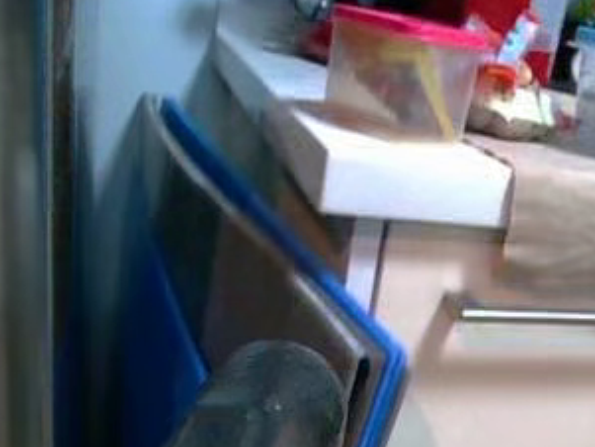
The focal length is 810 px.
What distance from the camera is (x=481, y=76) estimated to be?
550 millimetres

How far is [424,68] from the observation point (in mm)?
475

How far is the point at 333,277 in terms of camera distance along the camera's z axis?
0.486 meters

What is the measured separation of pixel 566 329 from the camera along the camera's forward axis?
1.768ft

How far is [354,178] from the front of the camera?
0.452 m

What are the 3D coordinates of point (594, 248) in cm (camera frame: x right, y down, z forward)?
(18.9, 1.5, 49.8)

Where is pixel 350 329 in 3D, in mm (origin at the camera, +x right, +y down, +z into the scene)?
(29, 56, 428)

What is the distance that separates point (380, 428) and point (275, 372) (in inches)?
13.43

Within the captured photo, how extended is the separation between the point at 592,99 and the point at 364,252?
0.224 m

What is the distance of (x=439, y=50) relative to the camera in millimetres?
469

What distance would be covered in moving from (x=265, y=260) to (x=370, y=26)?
6.12 inches

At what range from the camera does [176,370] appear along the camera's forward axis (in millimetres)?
602

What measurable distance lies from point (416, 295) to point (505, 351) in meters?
0.086

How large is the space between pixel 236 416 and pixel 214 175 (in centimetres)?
58.4

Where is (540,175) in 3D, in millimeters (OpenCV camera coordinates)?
(146, -30, 477)

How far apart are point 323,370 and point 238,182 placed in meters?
0.529

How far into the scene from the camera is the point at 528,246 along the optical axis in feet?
1.596

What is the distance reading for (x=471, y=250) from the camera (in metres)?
0.493
